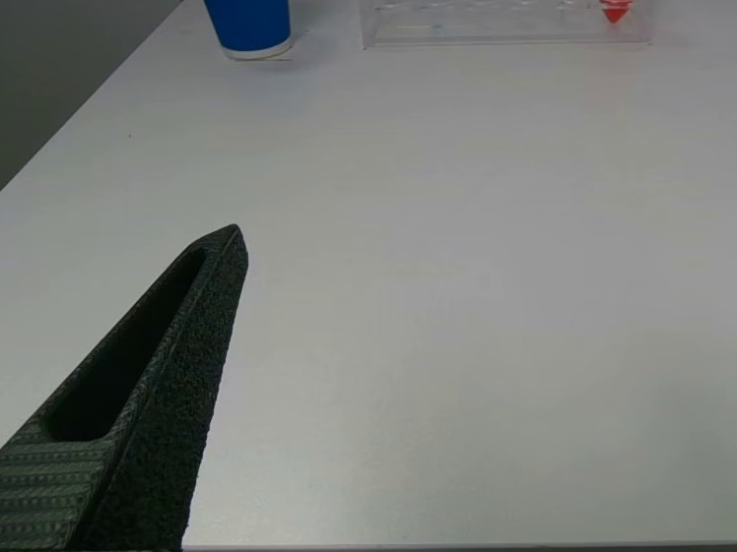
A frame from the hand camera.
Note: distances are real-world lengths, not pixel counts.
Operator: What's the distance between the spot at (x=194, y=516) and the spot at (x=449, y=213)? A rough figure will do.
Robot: 0.20 metres.
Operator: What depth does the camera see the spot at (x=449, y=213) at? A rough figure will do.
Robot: 0.35 metres.
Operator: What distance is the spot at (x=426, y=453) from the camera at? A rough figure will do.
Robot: 0.24 metres.
